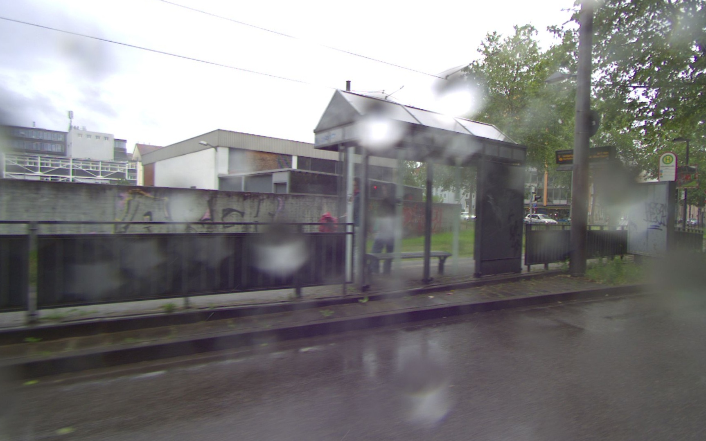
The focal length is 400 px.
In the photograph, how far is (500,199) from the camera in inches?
318

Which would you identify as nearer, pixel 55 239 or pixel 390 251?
pixel 390 251

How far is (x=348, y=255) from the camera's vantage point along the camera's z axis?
602 centimetres

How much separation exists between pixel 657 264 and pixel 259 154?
18004 millimetres

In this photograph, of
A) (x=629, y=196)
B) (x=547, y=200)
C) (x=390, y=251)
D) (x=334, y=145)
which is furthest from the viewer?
(x=547, y=200)

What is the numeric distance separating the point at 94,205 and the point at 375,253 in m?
9.48

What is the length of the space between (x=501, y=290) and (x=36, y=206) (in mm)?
12128

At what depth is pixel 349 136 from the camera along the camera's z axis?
6.30 metres

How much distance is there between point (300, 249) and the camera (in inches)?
223

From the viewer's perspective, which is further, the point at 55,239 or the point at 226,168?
the point at 226,168

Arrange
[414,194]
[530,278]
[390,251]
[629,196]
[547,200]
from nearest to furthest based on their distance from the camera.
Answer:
[390,251], [530,278], [629,196], [414,194], [547,200]

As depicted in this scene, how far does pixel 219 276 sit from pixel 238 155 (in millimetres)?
21370

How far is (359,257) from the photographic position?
623 cm

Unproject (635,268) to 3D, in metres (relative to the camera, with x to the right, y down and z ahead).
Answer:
(6.59, 1.07, 9.21)

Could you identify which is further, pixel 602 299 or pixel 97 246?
pixel 97 246

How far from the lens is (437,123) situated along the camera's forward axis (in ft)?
24.4

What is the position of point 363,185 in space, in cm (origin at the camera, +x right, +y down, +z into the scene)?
(17, -51, 622)

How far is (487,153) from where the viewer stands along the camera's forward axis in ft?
25.3

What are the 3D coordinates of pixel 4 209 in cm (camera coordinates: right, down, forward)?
(-922, -28, 1097)

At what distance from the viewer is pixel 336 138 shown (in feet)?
21.8

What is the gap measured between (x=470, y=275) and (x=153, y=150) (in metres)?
27.2

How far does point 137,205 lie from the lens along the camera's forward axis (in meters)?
12.6

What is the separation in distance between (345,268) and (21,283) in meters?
3.85
